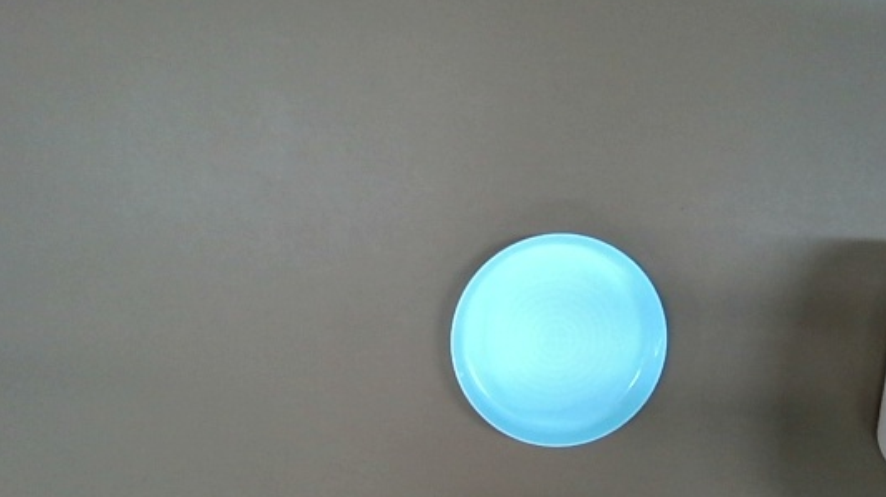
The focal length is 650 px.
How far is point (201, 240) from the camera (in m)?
0.558
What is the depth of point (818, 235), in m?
0.561
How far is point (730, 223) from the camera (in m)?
0.560
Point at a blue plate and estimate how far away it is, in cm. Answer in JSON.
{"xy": [559, 333], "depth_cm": 56.8}
